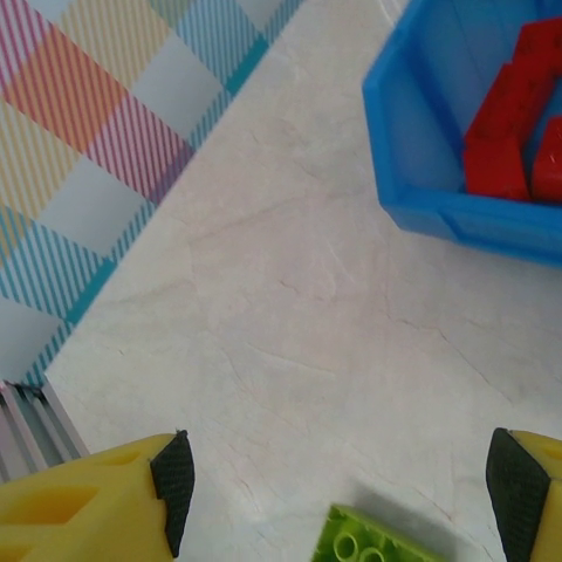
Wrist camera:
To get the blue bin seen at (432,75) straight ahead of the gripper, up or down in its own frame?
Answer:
up
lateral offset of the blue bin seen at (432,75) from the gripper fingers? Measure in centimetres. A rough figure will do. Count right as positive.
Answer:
5
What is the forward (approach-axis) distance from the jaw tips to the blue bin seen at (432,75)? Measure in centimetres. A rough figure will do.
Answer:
21
